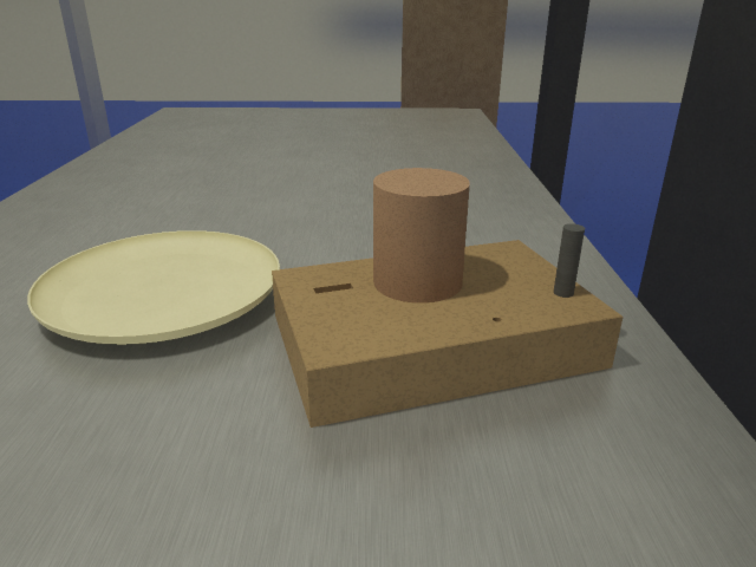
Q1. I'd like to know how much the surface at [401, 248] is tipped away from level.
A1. 90°.

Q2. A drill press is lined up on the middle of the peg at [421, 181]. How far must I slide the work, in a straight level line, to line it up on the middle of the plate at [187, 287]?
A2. 0.18 m.

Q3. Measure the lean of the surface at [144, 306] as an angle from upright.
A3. 90°.

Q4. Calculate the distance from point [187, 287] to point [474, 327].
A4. 0.21 m.

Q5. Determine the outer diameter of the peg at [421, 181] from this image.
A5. 0.05 m.

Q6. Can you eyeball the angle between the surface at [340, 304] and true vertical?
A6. 90°.

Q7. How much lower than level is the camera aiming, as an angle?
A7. 27°.

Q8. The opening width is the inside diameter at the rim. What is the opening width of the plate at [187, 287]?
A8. 0.16 m.

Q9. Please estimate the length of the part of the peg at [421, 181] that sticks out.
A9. 0.06 m.

